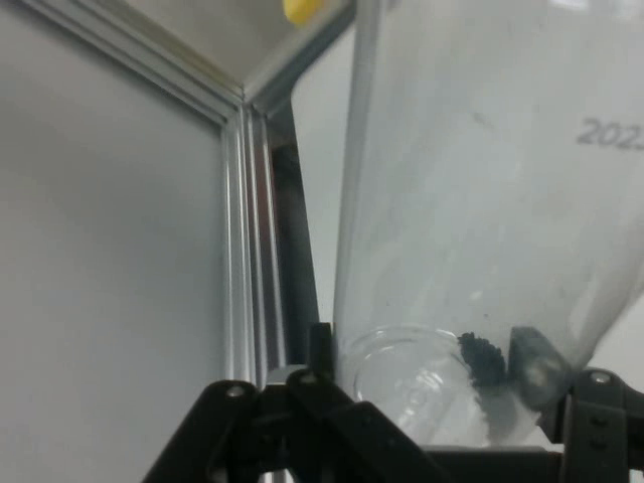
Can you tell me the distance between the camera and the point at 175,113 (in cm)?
96.0

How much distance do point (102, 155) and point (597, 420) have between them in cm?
76.9

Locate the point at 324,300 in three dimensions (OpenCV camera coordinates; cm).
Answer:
(0.2, 5.9, 60.2)

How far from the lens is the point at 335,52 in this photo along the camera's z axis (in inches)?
30.97

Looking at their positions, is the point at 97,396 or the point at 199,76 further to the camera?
the point at 199,76

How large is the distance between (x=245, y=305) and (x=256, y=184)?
224 millimetres

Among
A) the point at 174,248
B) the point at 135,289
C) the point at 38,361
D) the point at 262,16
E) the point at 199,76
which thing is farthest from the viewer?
the point at 262,16

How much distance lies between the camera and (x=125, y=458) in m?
0.592

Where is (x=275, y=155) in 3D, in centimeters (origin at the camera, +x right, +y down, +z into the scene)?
(-7.9, -14.3, 101.5)

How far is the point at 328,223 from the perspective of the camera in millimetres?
649

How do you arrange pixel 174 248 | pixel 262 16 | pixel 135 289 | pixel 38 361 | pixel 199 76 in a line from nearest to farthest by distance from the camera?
pixel 38 361 < pixel 135 289 < pixel 174 248 < pixel 199 76 < pixel 262 16

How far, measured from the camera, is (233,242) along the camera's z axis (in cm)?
84.7

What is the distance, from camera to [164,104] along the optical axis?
953 mm

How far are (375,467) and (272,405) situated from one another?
0.043 meters

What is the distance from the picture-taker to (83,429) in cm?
57.6

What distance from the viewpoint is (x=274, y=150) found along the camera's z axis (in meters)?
1.019

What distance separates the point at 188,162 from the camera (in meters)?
0.914

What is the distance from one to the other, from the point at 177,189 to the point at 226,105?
0.218m

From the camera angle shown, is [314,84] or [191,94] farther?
[191,94]

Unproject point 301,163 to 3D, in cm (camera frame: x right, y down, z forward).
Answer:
(-2.6, -9.4, 73.7)

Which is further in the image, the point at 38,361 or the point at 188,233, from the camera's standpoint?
the point at 188,233

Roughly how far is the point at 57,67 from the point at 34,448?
513mm

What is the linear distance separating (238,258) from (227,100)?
0.318 m
